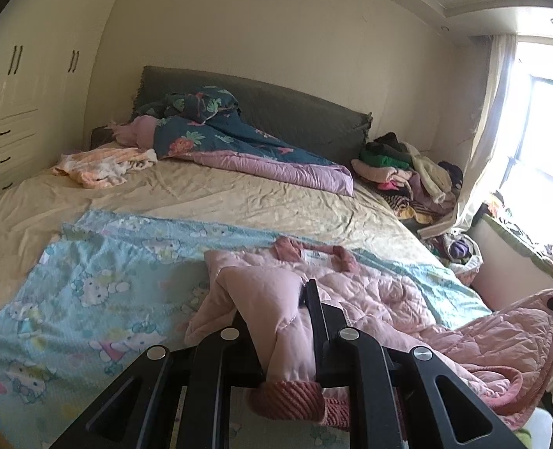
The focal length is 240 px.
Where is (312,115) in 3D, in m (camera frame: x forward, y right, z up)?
(1.920, 0.302, 0.954)

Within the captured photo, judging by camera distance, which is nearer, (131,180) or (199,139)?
(131,180)

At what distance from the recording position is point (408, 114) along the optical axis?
215.6 centimetres

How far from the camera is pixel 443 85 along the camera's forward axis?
1.989 meters

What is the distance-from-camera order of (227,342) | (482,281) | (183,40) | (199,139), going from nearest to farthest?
(227,342), (199,139), (482,281), (183,40)

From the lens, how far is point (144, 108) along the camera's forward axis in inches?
54.61

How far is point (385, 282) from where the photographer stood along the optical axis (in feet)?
1.675

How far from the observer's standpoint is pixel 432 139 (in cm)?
227.6

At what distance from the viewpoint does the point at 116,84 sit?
1.654 m

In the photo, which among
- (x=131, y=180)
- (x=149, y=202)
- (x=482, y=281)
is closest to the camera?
(x=149, y=202)

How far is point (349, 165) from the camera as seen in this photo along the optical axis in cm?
207.3

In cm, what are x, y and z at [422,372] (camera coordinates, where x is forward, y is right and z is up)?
(4.8, 4.0, -4.1)

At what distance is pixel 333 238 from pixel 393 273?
0.242m

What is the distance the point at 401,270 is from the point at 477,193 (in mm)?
1532

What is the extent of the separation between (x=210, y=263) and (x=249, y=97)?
1.764 meters

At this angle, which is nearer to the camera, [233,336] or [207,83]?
[233,336]

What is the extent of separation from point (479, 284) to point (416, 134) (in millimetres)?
1748

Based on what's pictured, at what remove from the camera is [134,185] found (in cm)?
80.2

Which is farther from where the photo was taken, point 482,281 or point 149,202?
point 482,281

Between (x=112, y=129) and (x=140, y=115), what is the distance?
28.2 centimetres

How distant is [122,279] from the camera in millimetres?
395

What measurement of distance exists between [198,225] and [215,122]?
98.7 centimetres

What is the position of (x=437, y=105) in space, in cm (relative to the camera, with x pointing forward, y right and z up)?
(210.9, 187.6, 143.1)
